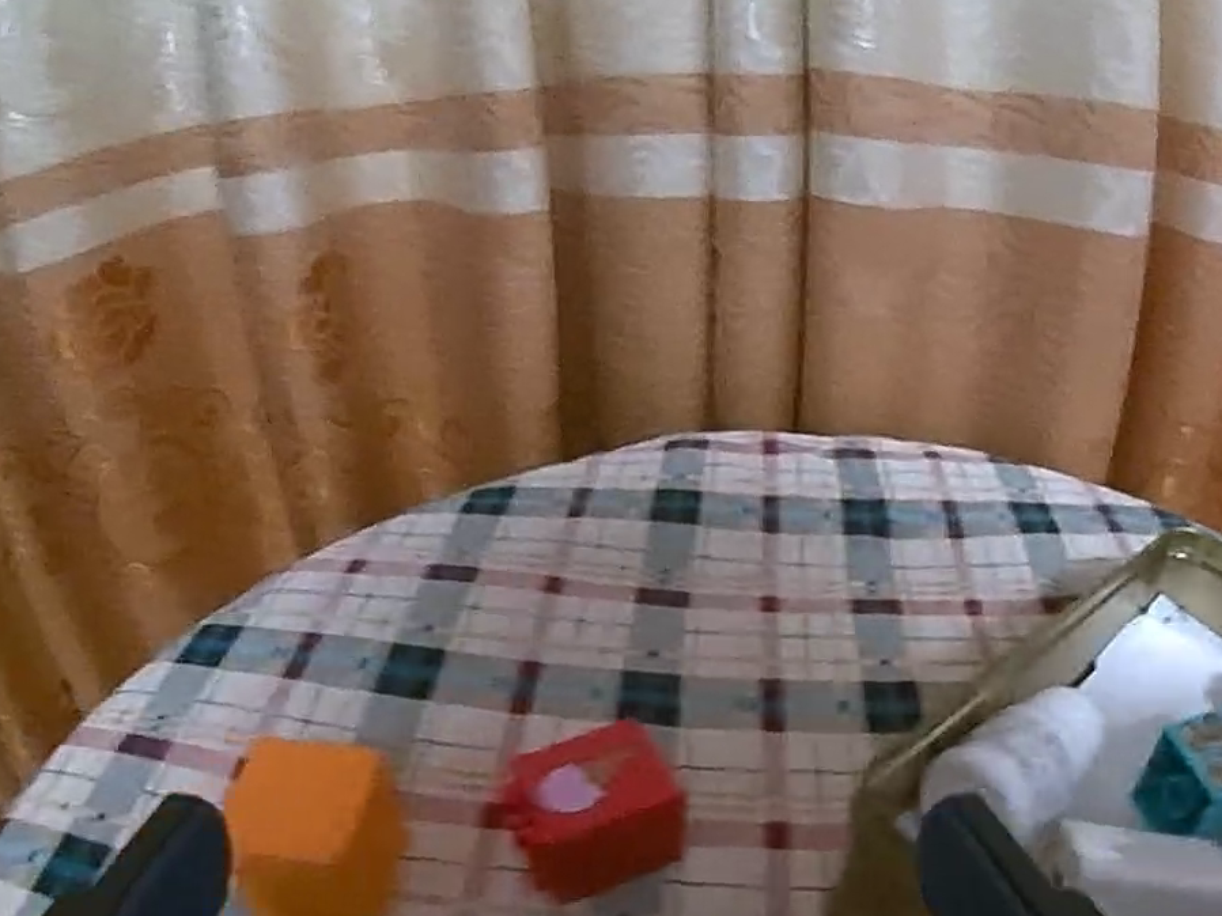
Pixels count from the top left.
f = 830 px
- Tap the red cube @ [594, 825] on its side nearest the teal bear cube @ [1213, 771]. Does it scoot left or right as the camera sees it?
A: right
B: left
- B
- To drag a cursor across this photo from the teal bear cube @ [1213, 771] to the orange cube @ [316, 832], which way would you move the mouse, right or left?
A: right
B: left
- B
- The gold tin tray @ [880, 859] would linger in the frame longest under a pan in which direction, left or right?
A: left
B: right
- B
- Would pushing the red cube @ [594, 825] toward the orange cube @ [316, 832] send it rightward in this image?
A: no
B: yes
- A
